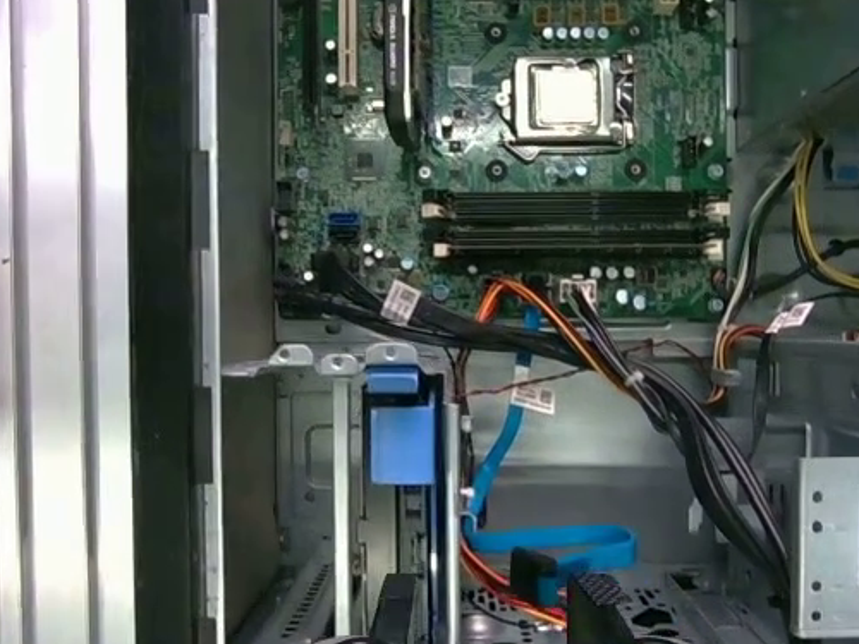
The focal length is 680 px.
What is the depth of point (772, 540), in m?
0.268
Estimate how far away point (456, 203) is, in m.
0.366
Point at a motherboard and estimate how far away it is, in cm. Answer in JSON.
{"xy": [502, 88], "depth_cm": 37.0}
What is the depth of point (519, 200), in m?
0.368
